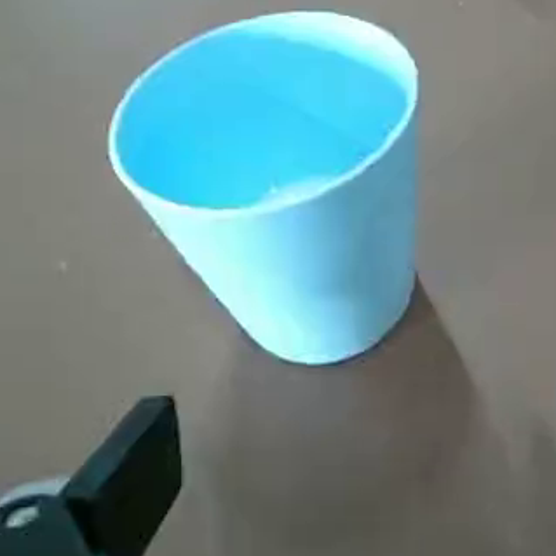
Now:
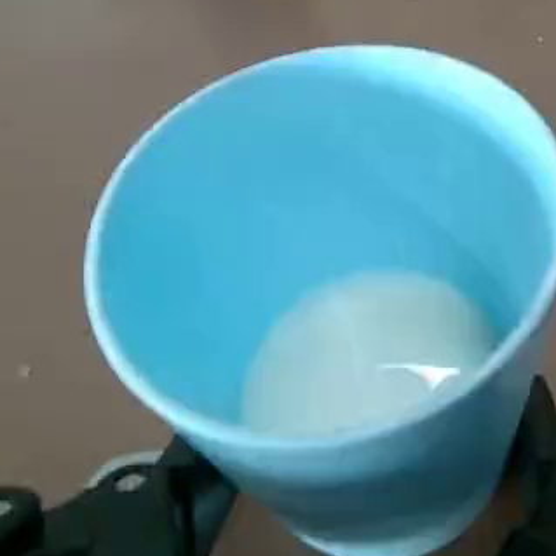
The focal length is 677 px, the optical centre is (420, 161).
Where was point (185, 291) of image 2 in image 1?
[175, 178]
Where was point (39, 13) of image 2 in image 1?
[43, 2]
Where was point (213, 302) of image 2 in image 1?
[195, 189]
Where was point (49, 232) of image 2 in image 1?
[71, 171]
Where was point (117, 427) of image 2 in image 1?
[133, 296]
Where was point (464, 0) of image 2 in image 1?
out of view
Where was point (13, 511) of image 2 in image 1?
on the gripper
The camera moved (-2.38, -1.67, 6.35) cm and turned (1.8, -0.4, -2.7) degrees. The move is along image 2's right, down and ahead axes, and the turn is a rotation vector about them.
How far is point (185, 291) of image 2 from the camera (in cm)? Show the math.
Match in image 1: (175, 178)
Lens distortion: small
Corrected for the turn = (175, 178) rotated by (-1.8, 0.4, 2.7) degrees = (179, 188)
Disparity in y = 188 − 291 = -103 px
Pixels from centre = 188 − 161 = 27 px
Depth = (focal length × move down − pixels from centre × move ahead) ÷ disparity = (677 × (-1.67) − 27 × 6.35) ÷ (-103) = (-1130.59 − 171.45) ÷ (-103) = -1302.04 ÷ (-103) = 12.6 cm
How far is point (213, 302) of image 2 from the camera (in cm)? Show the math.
Match in image 1: (195, 189)
Lens distortion: small
Corrected for the turn = (195, 189) rotated by (-1.8, 0.4, 2.7) degrees = (198, 200)
Disparity in y = 200 − 302 = -102 px
Pixels from centre = 200 − 161 = 39 px
Depth = (focal length × move down − pixels from centre × move ahead) ÷ disparity = (677 × (-1.67) − 39 × 6.35) ÷ (-102) = (-1130.59 − 247.65) ÷ (-102) = -1378.24 ÷ (-102) = 13.5 cm
